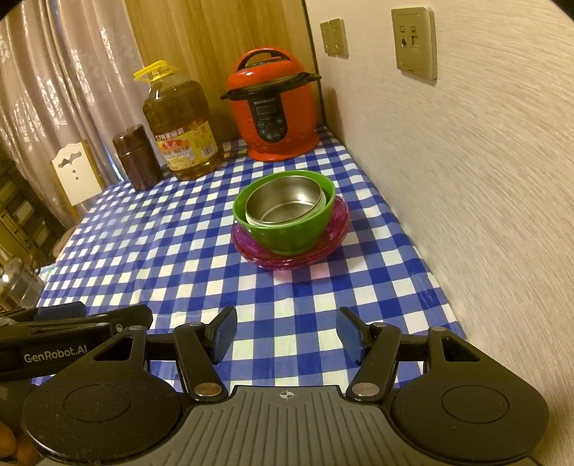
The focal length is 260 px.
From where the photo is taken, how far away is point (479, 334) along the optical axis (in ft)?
0.770

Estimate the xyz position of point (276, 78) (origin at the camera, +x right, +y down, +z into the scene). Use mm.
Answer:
(-23, -387, 525)

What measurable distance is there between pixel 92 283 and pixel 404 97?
67.1 cm

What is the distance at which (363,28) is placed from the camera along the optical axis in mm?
308

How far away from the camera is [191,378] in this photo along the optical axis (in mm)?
61

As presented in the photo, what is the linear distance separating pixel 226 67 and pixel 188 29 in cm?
17.6

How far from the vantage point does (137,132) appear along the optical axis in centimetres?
64.5

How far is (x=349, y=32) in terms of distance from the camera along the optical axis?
1.206ft

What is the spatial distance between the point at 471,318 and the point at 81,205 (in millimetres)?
2324

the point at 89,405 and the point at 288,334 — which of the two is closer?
the point at 89,405

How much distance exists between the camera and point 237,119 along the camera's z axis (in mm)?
625

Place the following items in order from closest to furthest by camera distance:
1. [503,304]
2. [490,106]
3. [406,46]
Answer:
1. [490,106]
2. [503,304]
3. [406,46]

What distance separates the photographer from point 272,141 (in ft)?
2.011

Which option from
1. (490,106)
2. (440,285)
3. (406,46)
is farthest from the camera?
(440,285)

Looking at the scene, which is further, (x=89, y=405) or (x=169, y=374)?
(x=169, y=374)

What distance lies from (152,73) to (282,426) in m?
0.759

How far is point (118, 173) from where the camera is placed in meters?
1.630

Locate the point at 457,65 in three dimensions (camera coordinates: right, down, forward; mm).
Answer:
(158, -168, 165)

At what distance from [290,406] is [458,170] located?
0.278m

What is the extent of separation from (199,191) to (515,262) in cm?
65.2

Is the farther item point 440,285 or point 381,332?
point 440,285

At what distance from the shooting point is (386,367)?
6.6 centimetres

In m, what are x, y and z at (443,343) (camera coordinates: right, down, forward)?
(0.054, 0.033, 0.077)
